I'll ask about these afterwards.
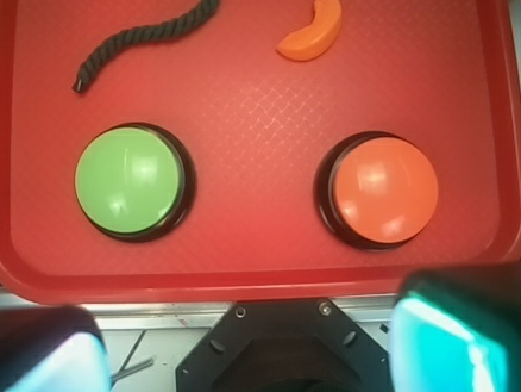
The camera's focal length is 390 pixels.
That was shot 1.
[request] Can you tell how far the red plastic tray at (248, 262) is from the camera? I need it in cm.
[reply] Approx. 30.6 centimetres
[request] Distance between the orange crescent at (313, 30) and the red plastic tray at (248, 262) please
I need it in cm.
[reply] Approx. 18.9 centimetres
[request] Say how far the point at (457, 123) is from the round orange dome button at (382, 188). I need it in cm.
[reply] Approx. 10.0 centimetres
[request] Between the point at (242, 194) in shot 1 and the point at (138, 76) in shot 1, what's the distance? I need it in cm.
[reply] Approx. 12.7 centimetres
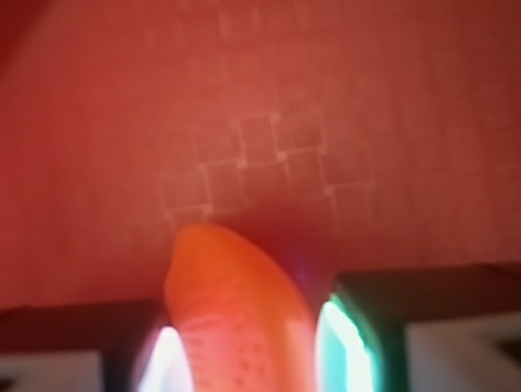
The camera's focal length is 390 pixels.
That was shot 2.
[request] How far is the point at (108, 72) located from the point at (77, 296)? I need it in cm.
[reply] Approx. 5.4 centimetres
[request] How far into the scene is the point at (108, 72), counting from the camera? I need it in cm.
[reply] Approx. 9.1 centimetres
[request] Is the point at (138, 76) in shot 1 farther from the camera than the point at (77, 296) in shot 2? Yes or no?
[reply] Yes
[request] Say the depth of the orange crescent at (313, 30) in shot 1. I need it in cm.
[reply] Approx. 30.6 centimetres
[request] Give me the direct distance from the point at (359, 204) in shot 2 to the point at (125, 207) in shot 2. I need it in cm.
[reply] Approx. 5.5 centimetres
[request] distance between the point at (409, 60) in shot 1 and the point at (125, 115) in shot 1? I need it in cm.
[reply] Approx. 23.4 centimetres
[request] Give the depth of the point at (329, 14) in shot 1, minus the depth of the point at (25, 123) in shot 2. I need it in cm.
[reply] 21.4 centimetres
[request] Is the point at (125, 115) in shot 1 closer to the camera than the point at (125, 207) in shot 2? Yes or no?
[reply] No
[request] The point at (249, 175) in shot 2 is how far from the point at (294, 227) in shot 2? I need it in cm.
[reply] Approx. 1.6 centimetres
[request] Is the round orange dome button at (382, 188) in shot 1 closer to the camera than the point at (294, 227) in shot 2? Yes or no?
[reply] No
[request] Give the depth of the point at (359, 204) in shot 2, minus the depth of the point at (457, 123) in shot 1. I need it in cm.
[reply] -22.1 centimetres
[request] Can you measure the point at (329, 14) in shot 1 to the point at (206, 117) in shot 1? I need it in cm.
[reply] Approx. 12.7 centimetres
